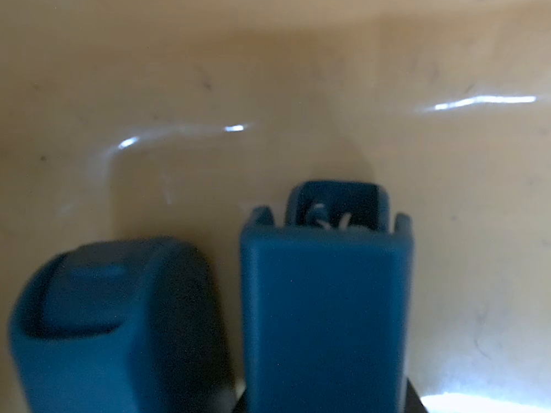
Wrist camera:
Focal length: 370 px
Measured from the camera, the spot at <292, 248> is 2 inches away.
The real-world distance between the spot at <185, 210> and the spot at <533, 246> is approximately 3 inches.
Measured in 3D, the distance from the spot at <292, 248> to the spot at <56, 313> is 2 inches.
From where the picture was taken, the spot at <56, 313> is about 3 inches away.
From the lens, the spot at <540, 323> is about 3 inches away.
